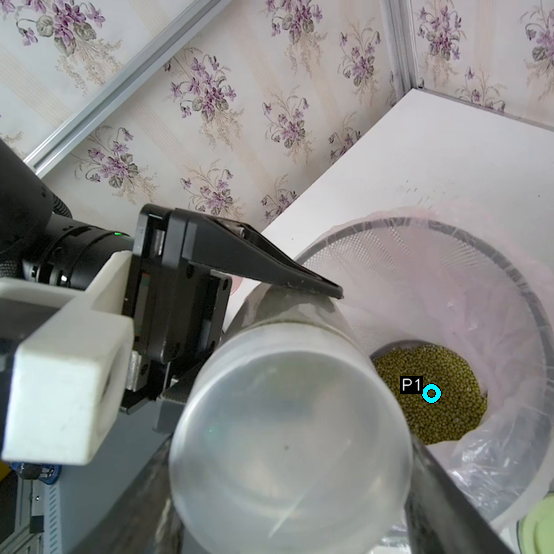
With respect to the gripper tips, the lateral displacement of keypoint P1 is 18.6cm to the right.
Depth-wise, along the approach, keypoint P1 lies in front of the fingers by 25.5cm.
